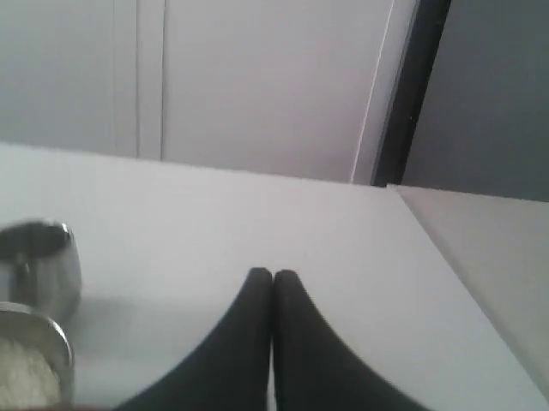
What is the remaining forward travel for the fingers to reach the rice seen at (x=29, y=384)? Answer in a sentence. The gripper's remaining advance to be level with the rice seen at (x=29, y=384) is 5 inches.
Distance and direction, both horizontal and vertical, from the gripper's aim to the steel bowl seen at (x=23, y=325)? Answer in a sentence. The horizontal and vertical correction to target the steel bowl seen at (x=23, y=325) is 7 inches to the left and 5 inches down.
What side-to-side motion aligns the claw with the rice seen at (x=29, y=384)? Answer in a sentence. Taken left-right from the claw, the rice seen at (x=29, y=384) is located 7 inches to the left.
How far in front of the end effector tip, along its axis, is the steel bowl seen at (x=23, y=325)? Answer in a sentence. Projected onto the approach axis, the distance from the fingertips to the steel bowl seen at (x=23, y=325) comes to 6 inches.
